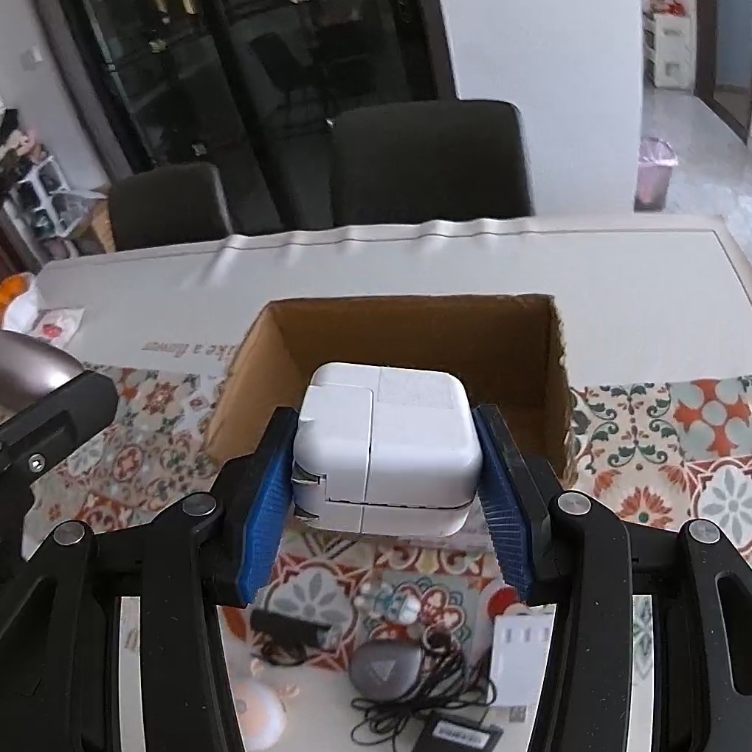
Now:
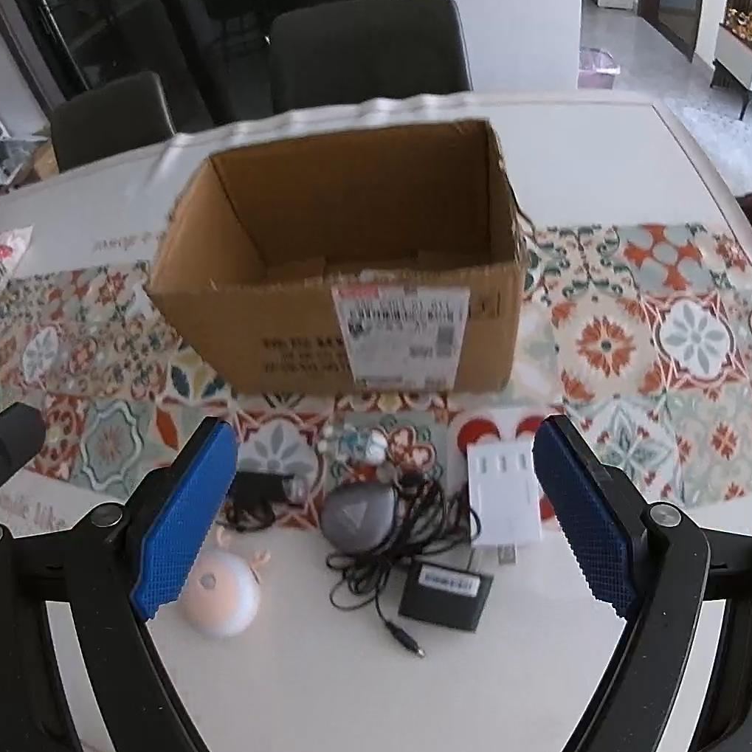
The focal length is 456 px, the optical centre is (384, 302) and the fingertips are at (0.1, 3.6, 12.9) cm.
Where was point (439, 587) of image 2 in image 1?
[451, 739]
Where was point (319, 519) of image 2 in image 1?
[349, 665]
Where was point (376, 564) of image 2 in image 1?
[397, 711]
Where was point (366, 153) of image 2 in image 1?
[425, 317]
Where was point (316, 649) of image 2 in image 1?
out of view
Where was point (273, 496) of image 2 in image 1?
[307, 641]
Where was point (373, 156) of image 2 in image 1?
[432, 321]
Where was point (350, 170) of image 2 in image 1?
[407, 336]
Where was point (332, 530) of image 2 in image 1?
[360, 680]
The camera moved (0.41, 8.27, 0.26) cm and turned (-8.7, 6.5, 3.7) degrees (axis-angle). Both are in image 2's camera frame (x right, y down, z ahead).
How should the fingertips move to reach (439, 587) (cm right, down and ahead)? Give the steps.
In image 1: (451, 739)
Lens distortion: too large to triangulate
Estimated depth ≈ 24.3 cm
Right of the camera ≈ 3.4 cm
Down from the camera ≈ 17.8 cm
From the fingertips = (right, down, depth) - fingertips = (3.4, 17.8, 24.3) - (0.1, 3.6, 12.9) = (3.3, 14.2, 11.4) cm
If I closed now, would that point be between the fingertips? no
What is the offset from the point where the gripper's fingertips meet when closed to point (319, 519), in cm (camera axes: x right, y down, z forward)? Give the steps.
In image 1: (349, 665)
Lens distortion: too large to triangulate
Estimated depth ≈ 29.1 cm
Right of the camera ≈ -4.5 cm
Down from the camera ≈ 15.1 cm
From the fingertips = (right, down, depth) - fingertips = (-4.5, 15.1, 29.1) - (0.1, 3.6, 12.9) = (-4.6, 11.5, 16.2) cm
If I closed now, would that point be between the fingertips? no
